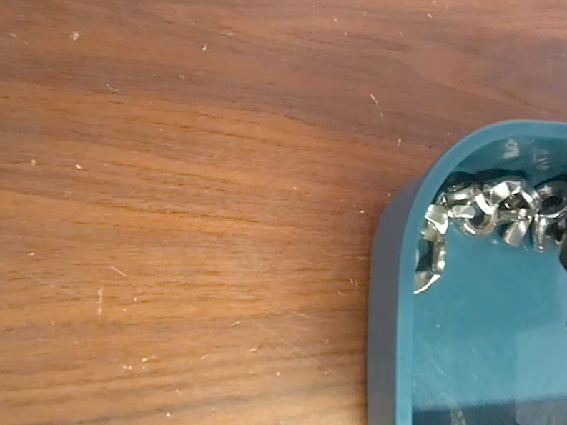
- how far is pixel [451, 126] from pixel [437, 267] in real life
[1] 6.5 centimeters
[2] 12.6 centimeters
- 1
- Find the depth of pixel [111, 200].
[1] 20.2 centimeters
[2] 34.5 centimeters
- 1
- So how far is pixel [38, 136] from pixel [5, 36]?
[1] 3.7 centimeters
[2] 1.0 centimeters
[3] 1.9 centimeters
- 1
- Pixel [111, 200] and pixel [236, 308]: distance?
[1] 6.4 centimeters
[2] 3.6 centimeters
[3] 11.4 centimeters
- 1
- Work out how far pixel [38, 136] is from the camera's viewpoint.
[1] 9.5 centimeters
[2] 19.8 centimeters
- 2
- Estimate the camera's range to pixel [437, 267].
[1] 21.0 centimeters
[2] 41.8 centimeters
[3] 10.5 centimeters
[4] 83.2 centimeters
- 1
